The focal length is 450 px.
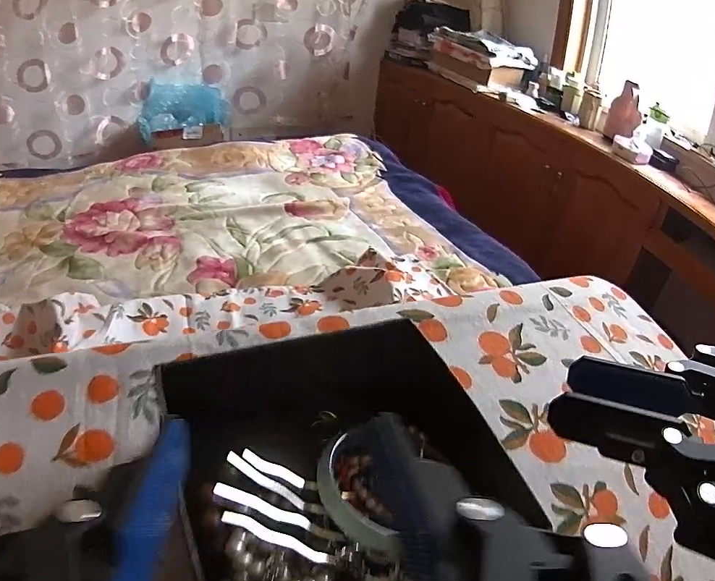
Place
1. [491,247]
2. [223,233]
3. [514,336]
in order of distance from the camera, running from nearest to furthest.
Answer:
[514,336] < [223,233] < [491,247]

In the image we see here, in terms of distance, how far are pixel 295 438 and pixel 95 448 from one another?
104 mm

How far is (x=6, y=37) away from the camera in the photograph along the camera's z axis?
3.688 feet

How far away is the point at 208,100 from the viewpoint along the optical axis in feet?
5.57

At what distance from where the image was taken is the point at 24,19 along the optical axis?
1.13m

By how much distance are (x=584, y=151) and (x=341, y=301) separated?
1.01m

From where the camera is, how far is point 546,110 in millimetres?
1519

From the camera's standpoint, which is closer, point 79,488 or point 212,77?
point 79,488

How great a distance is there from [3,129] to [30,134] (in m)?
0.13

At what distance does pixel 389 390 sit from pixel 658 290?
5.140 feet

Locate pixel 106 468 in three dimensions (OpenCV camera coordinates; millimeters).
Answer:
(-121, 88, 180)

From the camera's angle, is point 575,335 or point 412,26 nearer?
point 575,335

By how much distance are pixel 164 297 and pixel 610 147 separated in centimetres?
137.4

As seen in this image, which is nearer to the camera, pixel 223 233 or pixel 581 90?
pixel 223 233

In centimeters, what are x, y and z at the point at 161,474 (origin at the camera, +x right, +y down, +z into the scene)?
(-4.3, 4.1, 8.6)

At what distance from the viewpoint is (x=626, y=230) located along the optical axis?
115.7 cm

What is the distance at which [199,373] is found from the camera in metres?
0.18

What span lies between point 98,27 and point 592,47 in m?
2.08

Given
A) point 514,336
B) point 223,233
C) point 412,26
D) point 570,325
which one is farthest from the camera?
point 412,26

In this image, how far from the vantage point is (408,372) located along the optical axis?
0.725 ft

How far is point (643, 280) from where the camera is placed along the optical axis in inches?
48.69

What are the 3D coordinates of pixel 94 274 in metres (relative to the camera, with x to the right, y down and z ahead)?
(-0.482, -0.034, 0.719)

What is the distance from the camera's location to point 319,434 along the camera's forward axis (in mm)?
219
